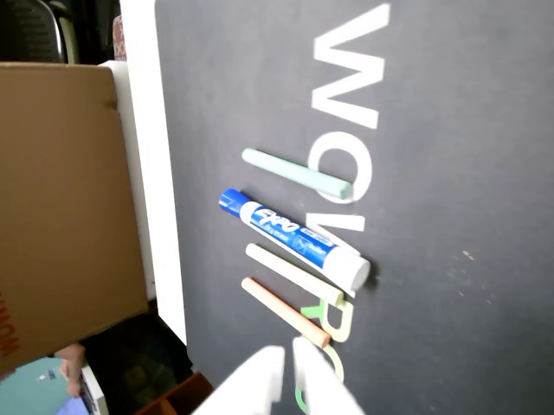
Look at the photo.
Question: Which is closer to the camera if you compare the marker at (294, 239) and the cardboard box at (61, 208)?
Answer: The marker.

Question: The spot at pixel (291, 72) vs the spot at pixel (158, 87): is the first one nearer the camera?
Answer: Yes.

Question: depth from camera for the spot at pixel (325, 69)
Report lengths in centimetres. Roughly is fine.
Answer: 15 centimeters.

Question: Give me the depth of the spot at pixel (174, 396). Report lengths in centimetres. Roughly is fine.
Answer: 163 centimeters.

